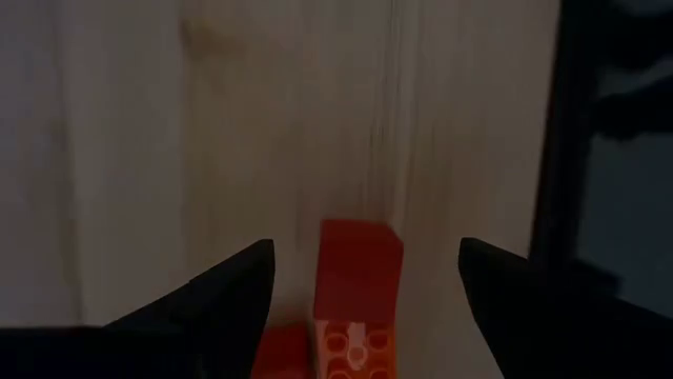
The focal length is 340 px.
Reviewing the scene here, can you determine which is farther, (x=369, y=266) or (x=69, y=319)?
(x=69, y=319)

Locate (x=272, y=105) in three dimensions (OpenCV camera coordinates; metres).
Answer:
(-0.027, -0.035, 0.139)

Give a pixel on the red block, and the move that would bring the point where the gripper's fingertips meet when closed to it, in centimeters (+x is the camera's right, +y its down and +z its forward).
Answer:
(358, 267), offset (-0.3, 0.8, 1.4)

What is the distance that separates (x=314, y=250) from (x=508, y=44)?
4.59 inches

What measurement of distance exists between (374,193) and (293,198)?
35 millimetres

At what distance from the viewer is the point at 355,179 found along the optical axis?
14.4 centimetres

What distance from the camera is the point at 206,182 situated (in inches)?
5.64

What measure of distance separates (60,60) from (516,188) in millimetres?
195

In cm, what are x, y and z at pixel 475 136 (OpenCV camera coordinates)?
(5.7, -2.4, 14.3)

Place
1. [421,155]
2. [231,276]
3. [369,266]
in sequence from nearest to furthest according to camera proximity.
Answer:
[231,276]
[369,266]
[421,155]

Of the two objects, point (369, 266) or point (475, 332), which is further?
point (475, 332)

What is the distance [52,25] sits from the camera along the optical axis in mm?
132

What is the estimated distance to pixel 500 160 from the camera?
14.5 centimetres

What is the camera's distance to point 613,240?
0.486ft

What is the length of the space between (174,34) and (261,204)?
76 millimetres

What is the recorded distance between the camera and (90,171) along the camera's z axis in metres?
0.141

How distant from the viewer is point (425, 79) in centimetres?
13.8

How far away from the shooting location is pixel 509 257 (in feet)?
0.282
